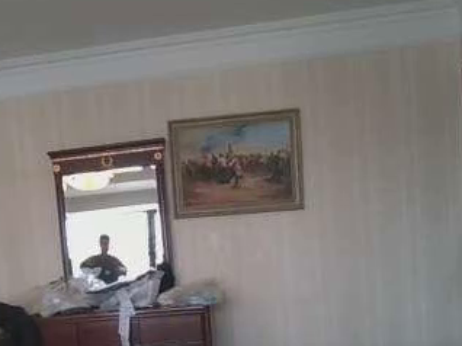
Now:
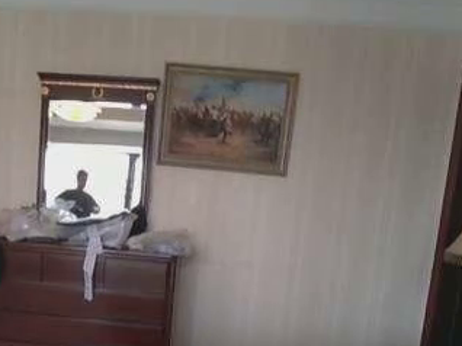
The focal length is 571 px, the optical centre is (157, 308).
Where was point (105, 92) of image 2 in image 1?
[114, 159]
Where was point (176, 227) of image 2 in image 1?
[203, 277]
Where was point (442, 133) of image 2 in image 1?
[453, 139]
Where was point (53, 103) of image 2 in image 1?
[66, 178]
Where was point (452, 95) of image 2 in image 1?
[456, 101]
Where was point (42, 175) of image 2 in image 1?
[66, 247]
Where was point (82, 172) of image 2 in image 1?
[103, 236]
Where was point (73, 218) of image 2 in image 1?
[101, 285]
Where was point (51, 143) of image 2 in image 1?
[70, 214]
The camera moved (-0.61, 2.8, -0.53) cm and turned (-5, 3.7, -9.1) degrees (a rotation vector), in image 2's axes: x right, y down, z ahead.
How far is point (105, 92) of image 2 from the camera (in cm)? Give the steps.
Match in image 1: (114, 159)
Lens distortion: small
Without the rotation = (114, 159) rotated by (5, -3.7, 9.1) degrees = (104, 95)
Shift in y = 95 − 92 = 3 px, too small to triangulate
Depth by eye ≈ 350.6 cm
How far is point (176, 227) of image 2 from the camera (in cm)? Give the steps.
Match in image 1: (203, 277)
Lens distortion: small
Without the rotation = (203, 277) rotated by (5, -3.7, 9.1) degrees = (175, 232)
Shift in y = 232 − 227 = 5 px, too small to triangulate
Depth by eye ≈ 366.6 cm
